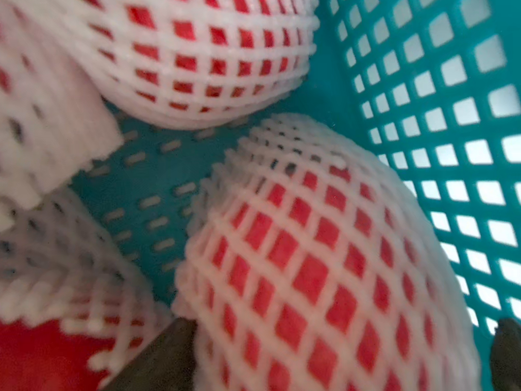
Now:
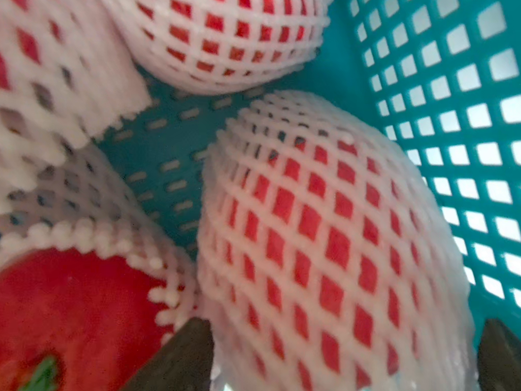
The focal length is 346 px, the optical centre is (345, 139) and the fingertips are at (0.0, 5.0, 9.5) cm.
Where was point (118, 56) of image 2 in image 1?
[81, 97]
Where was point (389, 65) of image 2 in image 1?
[380, 92]
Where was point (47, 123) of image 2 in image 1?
out of view
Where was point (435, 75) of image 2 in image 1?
[430, 106]
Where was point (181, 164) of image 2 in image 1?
[162, 200]
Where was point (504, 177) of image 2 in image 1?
[508, 218]
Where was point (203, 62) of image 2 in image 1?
[176, 102]
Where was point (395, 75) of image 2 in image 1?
[387, 103]
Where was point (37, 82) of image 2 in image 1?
out of view
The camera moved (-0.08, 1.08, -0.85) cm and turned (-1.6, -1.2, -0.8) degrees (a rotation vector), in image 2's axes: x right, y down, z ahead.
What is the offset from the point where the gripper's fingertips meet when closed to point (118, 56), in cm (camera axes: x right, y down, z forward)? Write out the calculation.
In image 1: (81, 97)
Lens distortion: small, but non-square pixels can throw off triangulation
Estimated depth ≈ 9.5 cm
Right of the camera ≈ -6.2 cm
Down from the camera ≈ -2.1 cm
Offset = (right, down, depth) - fingertips = (-6.2, -2.1, 9.5) - (0.0, 5.0, 9.5) = (-6.2, -7.1, 0.0) cm
Between the fingers? no
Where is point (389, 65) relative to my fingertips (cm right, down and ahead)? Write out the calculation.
In image 1: (380, 92)
Lens distortion: small, but non-square pixels can throw off triangulation
Estimated depth ≈ 14.0 cm
Right of the camera ≈ 1.8 cm
Down from the camera ≈ -2.8 cm
Offset = (right, down, depth) - fingertips = (1.8, -2.8, 14.0) - (0.0, 5.0, 9.5) = (1.8, -7.8, 4.5) cm
Between the fingers? no
